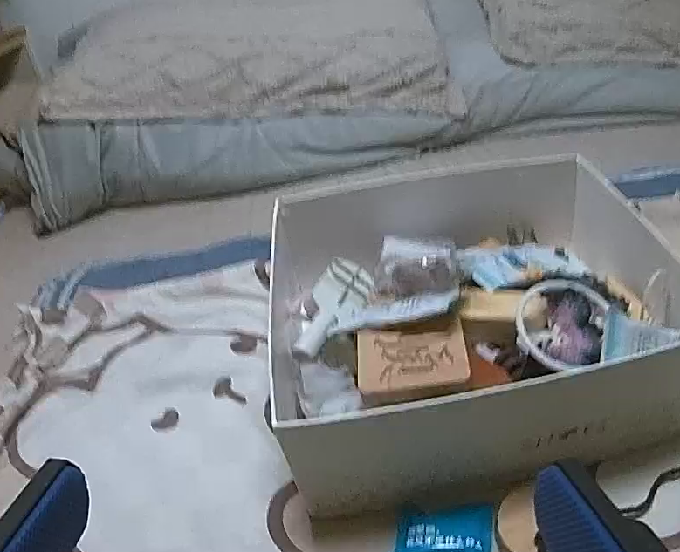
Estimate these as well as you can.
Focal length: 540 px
[INFO] nearer item, the spot at pixel (164, 63) vs the spot at pixel (7, 540): The spot at pixel (7, 540)
[INFO] camera range to the spot at pixel (165, 234): 71.7 cm
[INFO] the spot at pixel (344, 23) depth (from camera): 84.2 cm
